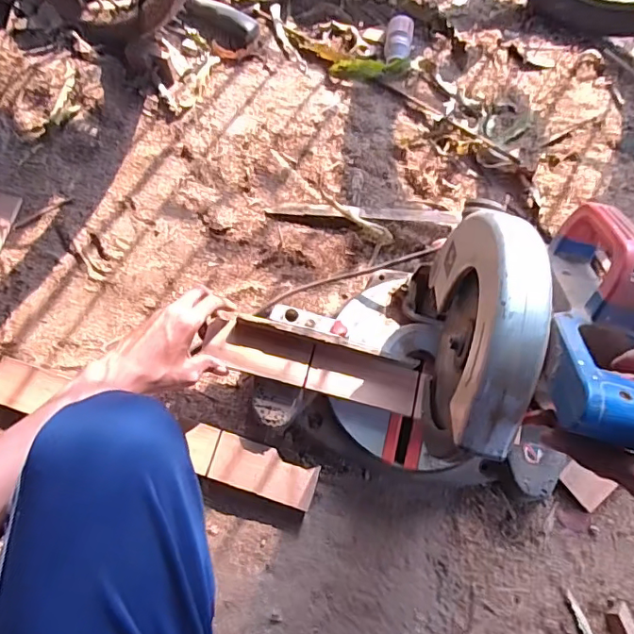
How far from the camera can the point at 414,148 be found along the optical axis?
2.474ft

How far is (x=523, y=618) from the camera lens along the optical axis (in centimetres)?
61.7

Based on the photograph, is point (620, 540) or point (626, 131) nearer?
point (620, 540)

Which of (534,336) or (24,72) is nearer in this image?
(534,336)

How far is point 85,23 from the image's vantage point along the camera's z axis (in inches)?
29.69

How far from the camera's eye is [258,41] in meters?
0.786

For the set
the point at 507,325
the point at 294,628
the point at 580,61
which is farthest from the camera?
the point at 580,61

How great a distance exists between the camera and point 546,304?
37.2 cm

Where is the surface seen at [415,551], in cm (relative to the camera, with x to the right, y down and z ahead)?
(11.4, 27.2, 63.5)

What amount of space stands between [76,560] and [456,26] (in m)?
0.854

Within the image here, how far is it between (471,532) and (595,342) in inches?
13.49

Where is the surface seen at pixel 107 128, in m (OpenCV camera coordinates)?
(-0.295, -0.264, 0.731)

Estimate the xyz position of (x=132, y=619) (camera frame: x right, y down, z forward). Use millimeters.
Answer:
(-111, 182, 327)

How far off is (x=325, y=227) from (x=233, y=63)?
29.5cm

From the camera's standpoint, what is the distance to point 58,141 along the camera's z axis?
2.405ft

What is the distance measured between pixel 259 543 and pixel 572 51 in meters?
0.833

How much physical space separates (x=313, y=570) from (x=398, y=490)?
133 mm

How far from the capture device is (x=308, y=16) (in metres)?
0.808

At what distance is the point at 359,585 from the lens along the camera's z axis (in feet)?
2.026

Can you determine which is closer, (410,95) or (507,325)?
(507,325)

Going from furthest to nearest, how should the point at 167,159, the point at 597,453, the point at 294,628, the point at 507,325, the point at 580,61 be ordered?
the point at 580,61, the point at 167,159, the point at 294,628, the point at 507,325, the point at 597,453

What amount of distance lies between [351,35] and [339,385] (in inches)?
21.26

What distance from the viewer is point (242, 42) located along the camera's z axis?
78.0 centimetres
